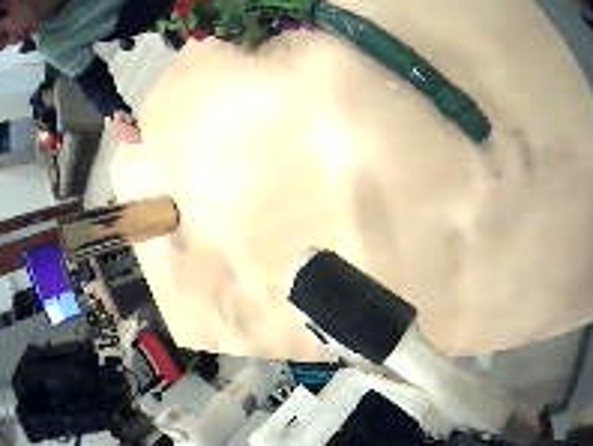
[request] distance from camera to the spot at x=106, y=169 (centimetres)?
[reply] 208
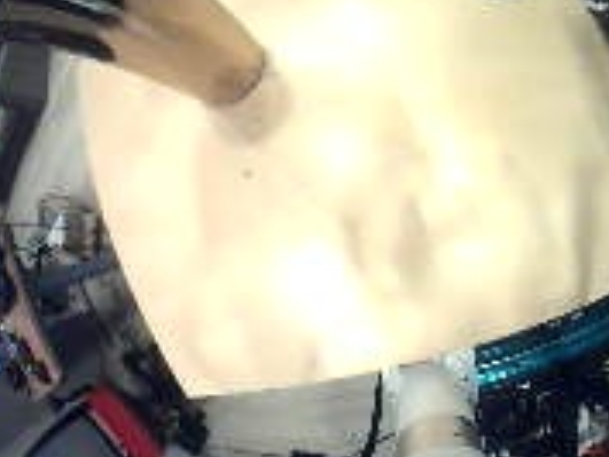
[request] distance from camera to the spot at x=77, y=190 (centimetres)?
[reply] 143
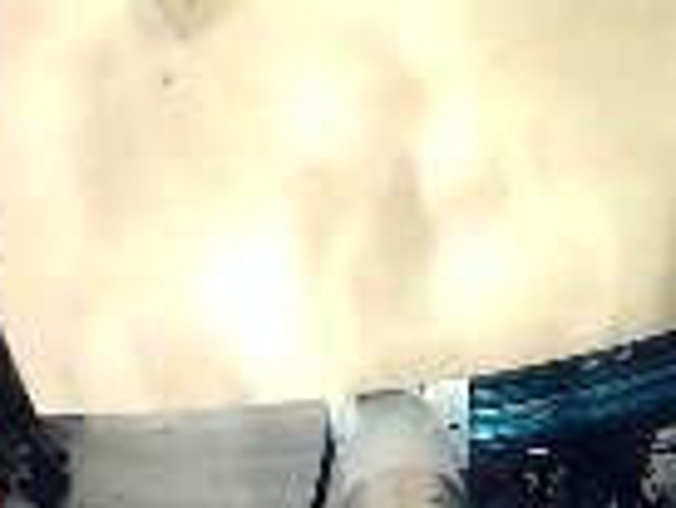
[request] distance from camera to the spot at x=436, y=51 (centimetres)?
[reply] 26
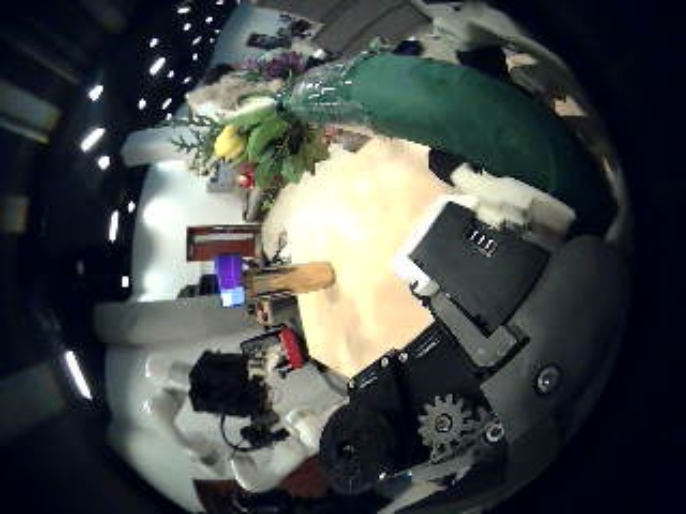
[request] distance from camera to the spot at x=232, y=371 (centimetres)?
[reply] 22
